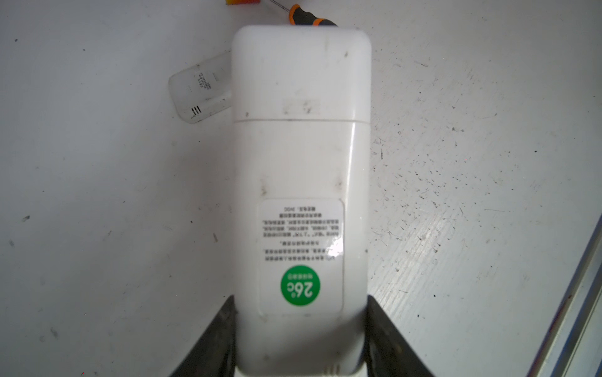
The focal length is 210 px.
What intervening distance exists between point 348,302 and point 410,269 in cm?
15.2

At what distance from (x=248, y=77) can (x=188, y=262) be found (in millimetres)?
186

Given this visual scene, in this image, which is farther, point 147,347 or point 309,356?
point 147,347

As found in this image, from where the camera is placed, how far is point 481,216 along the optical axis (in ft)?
0.696

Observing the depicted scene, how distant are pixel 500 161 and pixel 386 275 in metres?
0.169

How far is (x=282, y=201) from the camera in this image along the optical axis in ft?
0.258

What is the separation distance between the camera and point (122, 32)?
26.1cm

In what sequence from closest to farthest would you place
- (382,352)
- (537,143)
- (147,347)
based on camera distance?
(382,352), (147,347), (537,143)

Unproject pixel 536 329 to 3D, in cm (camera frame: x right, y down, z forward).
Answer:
(21.3, 12.3, 19.0)

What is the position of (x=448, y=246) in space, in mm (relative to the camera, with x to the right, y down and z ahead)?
(145, 57, 206)

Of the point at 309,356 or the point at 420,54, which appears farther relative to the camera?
the point at 420,54

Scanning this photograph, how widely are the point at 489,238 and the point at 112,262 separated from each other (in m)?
0.367

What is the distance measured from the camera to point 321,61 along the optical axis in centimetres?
7.9

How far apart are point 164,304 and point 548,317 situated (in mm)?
351

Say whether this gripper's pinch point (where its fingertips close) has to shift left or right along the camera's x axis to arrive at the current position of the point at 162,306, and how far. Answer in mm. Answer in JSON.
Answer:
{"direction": "left", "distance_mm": 125}

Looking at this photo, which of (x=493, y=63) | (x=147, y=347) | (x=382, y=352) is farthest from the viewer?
(x=493, y=63)

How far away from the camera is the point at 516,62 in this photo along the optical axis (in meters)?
0.251

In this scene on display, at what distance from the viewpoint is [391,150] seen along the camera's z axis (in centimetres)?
22.7

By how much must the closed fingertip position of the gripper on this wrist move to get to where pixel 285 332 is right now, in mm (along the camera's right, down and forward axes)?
(-5, 1, -14)

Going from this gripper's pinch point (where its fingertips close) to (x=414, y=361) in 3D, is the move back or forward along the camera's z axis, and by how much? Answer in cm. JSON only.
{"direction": "back", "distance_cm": 3.3}

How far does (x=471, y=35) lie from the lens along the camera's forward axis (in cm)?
25.9

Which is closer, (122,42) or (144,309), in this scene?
(144,309)

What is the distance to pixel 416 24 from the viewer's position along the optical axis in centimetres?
26.3

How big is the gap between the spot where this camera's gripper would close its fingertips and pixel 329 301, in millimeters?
20

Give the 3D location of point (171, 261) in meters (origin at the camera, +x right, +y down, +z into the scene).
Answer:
(-0.123, 0.070, 0.203)

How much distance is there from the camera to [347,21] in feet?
0.866

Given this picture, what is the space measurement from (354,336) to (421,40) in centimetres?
30.8
